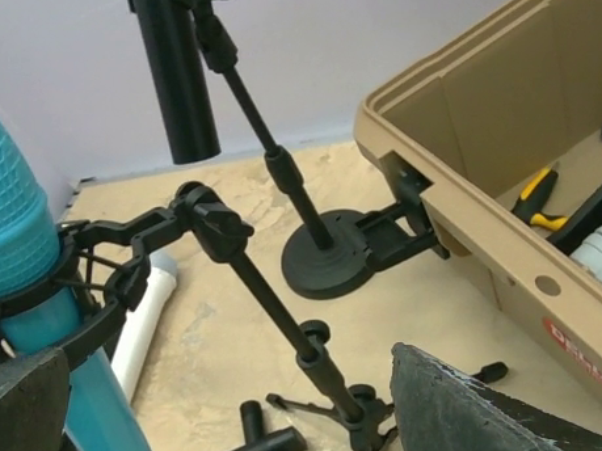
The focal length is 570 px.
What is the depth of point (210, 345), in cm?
60.7
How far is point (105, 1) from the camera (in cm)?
67.8
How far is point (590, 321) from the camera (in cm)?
26.1
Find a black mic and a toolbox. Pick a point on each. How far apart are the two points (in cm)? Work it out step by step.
Black mic: pixel (164, 16), depth ≈ 36.5 cm
Toolbox: pixel (597, 49), depth ≈ 45.3 cm
Gap in the image plane ≈ 33.8 cm
Depth gap = 45.3 − 36.5 = 8.8 cm
Straight-line distance = √(gap in the image plane² + depth gap²) = √(33.8² + 8.8²) = 34.9 cm
